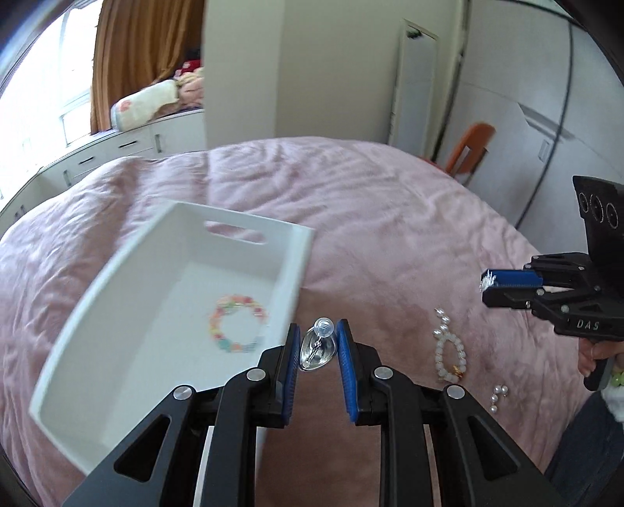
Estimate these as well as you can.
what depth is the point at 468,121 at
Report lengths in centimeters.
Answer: It's about 127.7 cm away.
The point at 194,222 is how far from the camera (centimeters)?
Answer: 27.0 cm.
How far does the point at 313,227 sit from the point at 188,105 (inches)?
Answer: They're about 56.2 in apart.
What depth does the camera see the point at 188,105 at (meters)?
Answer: The point at 188,105 sits about 1.095 m away.
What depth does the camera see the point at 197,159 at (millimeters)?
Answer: Depth: 601 mm.
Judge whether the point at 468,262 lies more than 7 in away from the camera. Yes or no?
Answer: yes
